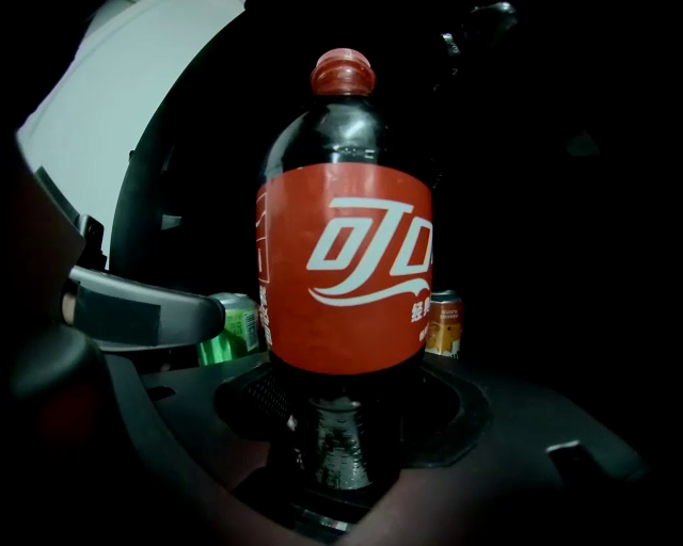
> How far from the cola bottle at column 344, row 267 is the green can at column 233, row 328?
about 10.6 cm
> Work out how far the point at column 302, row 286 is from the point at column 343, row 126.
about 6.3 cm
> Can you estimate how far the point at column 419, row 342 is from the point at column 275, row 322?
about 6.5 cm
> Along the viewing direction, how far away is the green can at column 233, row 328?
about 10.2 cm
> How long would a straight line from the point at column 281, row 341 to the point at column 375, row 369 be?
about 4.0 cm
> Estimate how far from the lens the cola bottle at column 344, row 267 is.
about 5.2 cm
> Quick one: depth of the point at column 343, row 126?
about 5.0 cm
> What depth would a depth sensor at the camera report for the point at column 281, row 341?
about 6.1 cm
